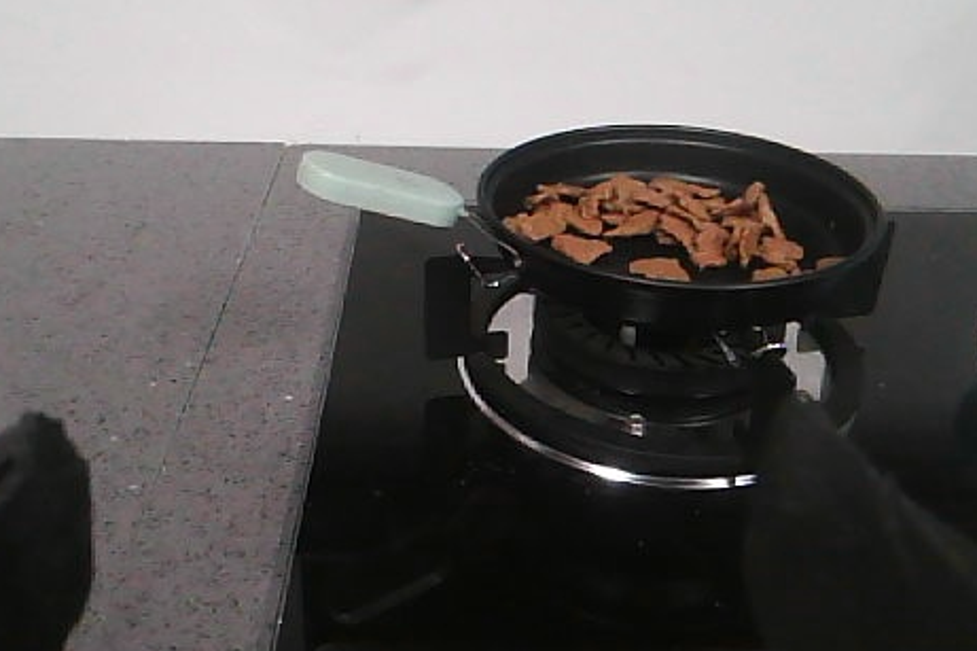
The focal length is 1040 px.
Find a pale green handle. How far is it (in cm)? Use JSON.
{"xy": [365, 185], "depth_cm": 37.8}
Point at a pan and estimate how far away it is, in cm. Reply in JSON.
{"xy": [825, 206], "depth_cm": 45.5}
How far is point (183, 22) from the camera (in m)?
0.674
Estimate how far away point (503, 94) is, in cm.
69.9
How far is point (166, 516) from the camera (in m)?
0.391
